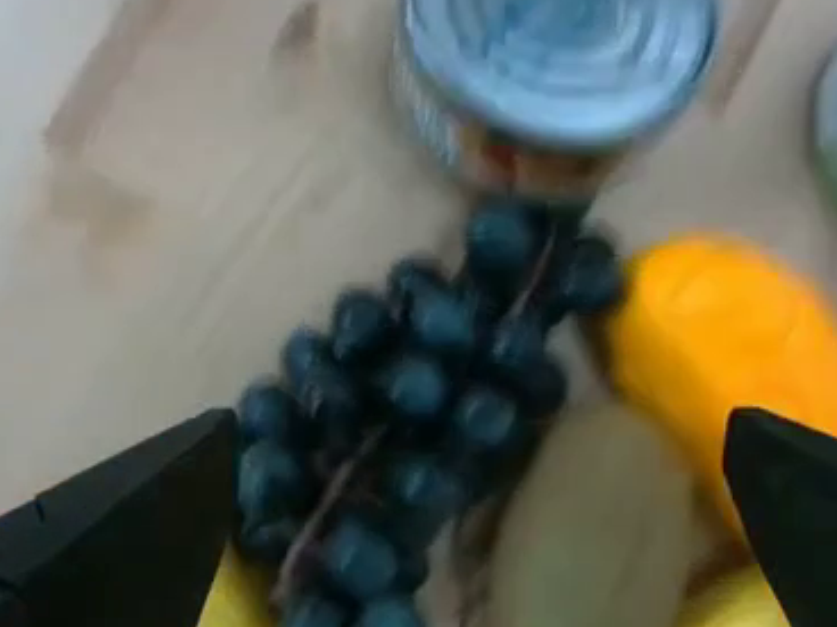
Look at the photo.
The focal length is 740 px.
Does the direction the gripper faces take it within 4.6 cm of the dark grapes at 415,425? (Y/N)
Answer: Y
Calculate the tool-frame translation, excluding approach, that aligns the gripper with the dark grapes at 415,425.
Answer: It's 1.2 cm left and 3.4 cm down.
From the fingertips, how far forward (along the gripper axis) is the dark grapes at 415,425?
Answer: 6.3 cm from the fingertips.
